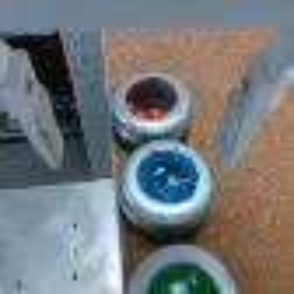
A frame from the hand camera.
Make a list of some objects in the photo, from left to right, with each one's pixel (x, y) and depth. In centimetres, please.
1. silver metal plate: [54, 239], 71.5 cm
2. silver jar with red top: [148, 106], 28.9 cm
3. silver jar with blue top: [166, 190], 24.6 cm

